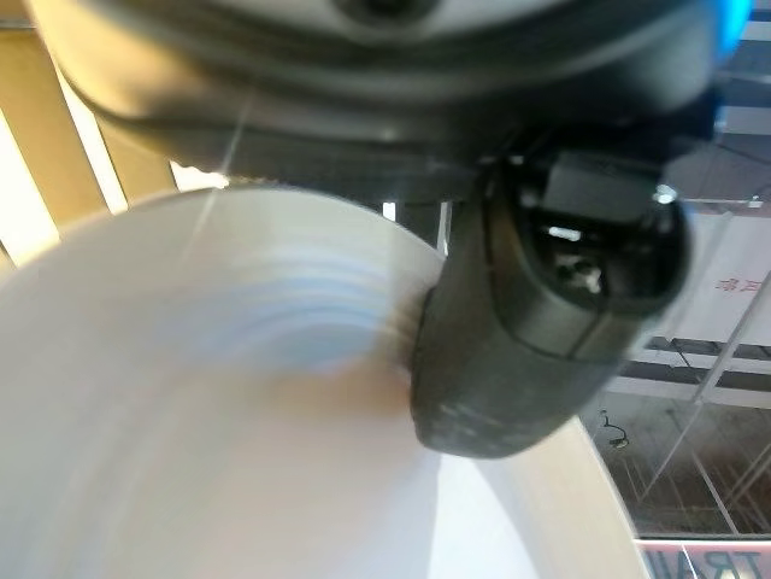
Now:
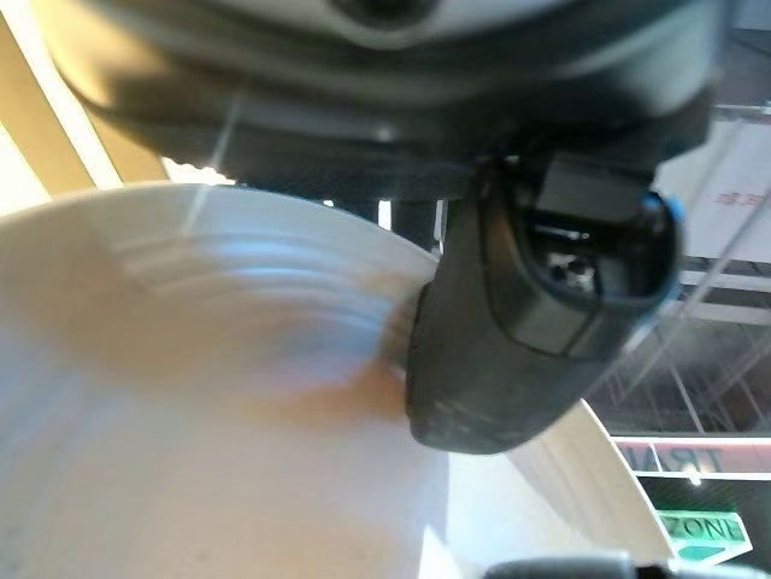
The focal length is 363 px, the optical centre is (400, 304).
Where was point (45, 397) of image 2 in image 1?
out of view
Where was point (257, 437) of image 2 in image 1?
out of view
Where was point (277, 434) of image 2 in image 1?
out of view
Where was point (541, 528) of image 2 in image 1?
out of view
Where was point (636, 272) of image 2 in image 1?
on the gripper
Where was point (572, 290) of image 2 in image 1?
on the gripper
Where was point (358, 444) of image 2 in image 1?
out of view
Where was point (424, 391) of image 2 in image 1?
on the gripper
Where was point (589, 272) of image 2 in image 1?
on the gripper
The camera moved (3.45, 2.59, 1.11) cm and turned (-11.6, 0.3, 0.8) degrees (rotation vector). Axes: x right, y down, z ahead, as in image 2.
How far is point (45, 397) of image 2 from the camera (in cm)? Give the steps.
Same point in image 1: out of view, so can't triangulate
Depth ≈ 7.1 cm
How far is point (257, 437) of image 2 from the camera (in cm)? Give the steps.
Same point in image 1: out of view, so can't triangulate
Depth ≈ 9.5 cm
